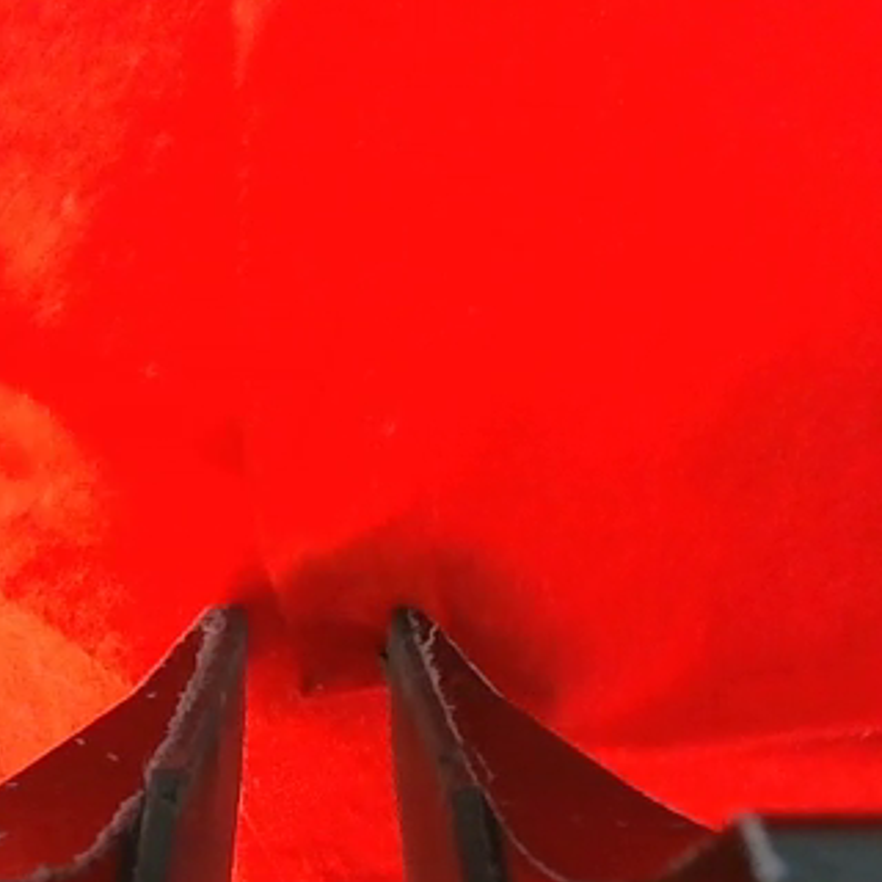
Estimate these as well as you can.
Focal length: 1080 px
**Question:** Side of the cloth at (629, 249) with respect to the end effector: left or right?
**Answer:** right

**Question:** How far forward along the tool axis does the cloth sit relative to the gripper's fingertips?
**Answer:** 0.024 m

